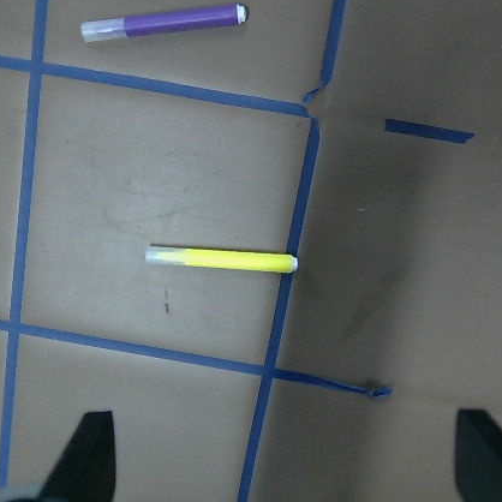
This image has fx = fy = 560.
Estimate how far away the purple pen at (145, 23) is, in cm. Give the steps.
Physical size ≈ 13.6 cm
Opposite edges: (81, 31), (246, 13)
Size in pixels = sqrt((246 - 81)^2 + (31 - 13)^2) = 166 px
Distance from the camera = focal length * physical size / size in pixels = 560 * 13.6 / 166 = 45.9 cm
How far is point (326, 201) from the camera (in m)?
0.479
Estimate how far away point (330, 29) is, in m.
0.450
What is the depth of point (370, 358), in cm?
50.8
